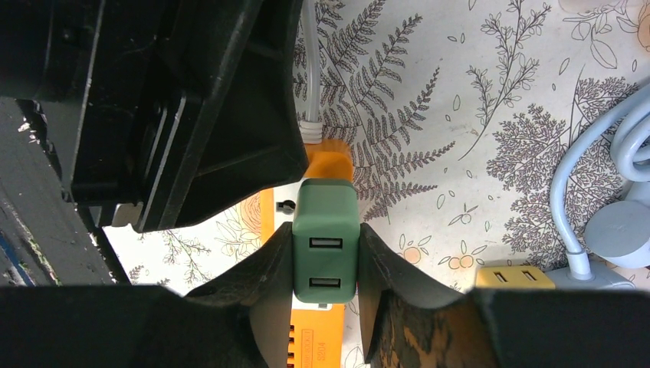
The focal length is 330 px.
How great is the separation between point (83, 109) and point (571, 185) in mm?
240

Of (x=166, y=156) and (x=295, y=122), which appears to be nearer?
(x=166, y=156)

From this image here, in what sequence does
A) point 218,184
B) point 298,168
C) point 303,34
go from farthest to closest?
1. point 303,34
2. point 298,168
3. point 218,184

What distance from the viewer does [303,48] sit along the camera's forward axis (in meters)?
0.179

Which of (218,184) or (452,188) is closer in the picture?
(218,184)

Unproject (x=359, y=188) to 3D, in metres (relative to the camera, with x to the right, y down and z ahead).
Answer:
(0.020, 0.001, 0.205)

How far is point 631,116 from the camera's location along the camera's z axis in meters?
0.169

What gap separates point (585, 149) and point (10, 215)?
0.360 m

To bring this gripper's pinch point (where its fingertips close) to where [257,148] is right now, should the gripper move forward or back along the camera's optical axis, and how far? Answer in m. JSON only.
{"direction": "back", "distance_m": 0.025}

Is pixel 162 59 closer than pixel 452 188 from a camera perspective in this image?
Yes

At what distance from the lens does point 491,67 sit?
0.180 metres

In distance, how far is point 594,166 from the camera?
7.72 inches

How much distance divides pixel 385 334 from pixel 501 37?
174mm

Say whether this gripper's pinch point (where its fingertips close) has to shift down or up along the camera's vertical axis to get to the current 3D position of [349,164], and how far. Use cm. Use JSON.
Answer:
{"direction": "up", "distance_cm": 3.0}

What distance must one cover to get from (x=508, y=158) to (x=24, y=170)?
299 millimetres

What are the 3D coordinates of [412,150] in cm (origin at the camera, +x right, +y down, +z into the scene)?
(5.0, -2.2, 19.6)

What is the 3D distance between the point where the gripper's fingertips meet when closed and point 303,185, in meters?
0.022

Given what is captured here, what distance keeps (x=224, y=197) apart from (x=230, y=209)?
90 mm

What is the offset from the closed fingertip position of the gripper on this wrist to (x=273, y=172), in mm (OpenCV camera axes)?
(-23, -25, -6)

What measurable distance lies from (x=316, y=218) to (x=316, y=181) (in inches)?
1.34

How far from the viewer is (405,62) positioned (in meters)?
0.180

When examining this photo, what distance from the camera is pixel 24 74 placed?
69 mm

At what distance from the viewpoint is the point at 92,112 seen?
71mm

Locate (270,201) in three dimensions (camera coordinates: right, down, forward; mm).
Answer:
(-31, 7, 177)

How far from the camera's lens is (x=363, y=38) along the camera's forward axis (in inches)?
6.97

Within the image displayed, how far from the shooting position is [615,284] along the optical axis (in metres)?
0.191

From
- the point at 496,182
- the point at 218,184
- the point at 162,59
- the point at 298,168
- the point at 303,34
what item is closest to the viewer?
the point at 162,59
